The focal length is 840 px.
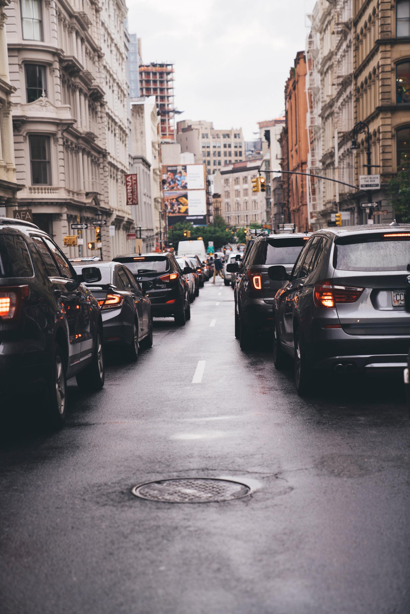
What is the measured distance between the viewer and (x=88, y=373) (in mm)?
10367

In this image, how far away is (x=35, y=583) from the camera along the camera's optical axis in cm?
402

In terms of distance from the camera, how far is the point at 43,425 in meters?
7.93

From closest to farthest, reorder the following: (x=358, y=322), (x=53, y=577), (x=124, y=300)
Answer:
1. (x=53, y=577)
2. (x=358, y=322)
3. (x=124, y=300)

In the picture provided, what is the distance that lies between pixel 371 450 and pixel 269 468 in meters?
0.99

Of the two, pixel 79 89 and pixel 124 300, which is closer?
pixel 124 300

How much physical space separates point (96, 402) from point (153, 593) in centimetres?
587

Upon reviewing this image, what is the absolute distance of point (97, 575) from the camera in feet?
13.4

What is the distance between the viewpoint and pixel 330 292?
8805 mm

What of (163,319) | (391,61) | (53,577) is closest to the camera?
(53,577)

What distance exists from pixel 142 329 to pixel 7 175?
923 inches

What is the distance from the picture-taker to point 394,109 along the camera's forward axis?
47.0 m

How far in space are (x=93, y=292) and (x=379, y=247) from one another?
547 cm

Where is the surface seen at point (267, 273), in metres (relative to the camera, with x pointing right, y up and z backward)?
(1.02, 0.55, -13.79)

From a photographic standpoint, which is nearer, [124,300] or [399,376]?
[399,376]

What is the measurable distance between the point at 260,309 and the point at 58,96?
1492 inches

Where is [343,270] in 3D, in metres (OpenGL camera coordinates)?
(1.45, 0.39, -8.80)

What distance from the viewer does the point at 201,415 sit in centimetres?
858

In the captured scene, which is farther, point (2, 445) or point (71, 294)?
point (71, 294)

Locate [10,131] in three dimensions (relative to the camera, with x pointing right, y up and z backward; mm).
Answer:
(-8500, 7665, -36812)

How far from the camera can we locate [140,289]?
1587 cm

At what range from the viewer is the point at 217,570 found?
162 inches

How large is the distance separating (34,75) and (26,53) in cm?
135
